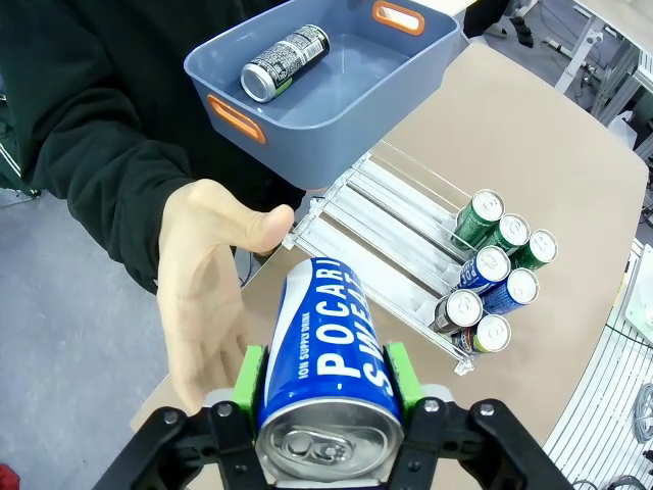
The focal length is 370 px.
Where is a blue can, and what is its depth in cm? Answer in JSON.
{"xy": [330, 428], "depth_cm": 11.1}
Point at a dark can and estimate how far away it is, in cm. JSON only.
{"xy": [284, 61], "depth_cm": 37.8}
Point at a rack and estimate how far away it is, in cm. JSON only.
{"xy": [384, 219], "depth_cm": 64.5}
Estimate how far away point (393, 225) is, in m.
0.64
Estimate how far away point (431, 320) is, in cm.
58.3
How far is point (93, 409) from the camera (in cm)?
131.8
